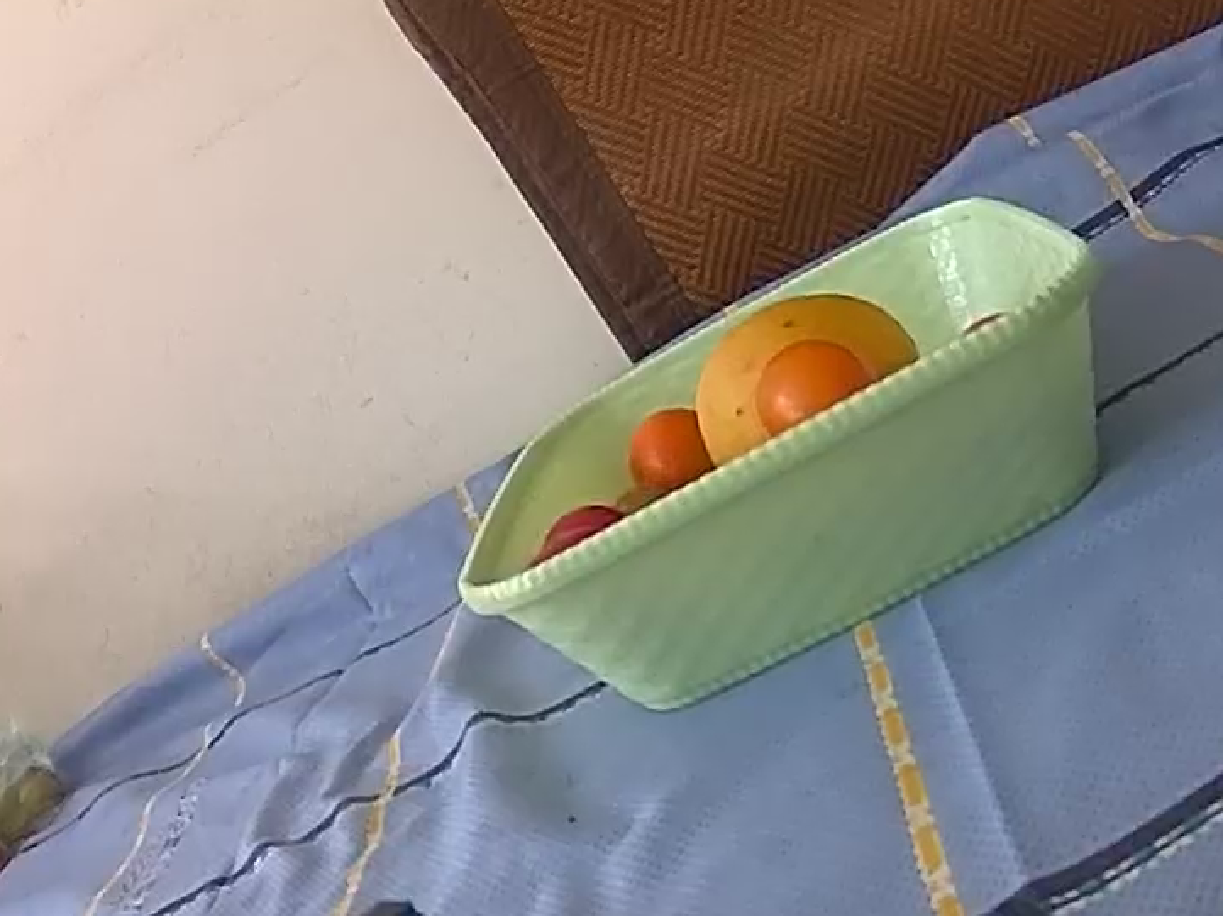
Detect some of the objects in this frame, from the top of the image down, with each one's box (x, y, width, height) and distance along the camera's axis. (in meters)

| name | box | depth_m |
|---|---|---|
| light green plastic basket | [461, 200, 637, 508] | 0.278 |
| orange fruit | [696, 293, 220, 173] | 0.328 |
| red tomato | [754, 339, 117, 96] | 0.288 |
| red tomato | [628, 406, 85, 90] | 0.394 |

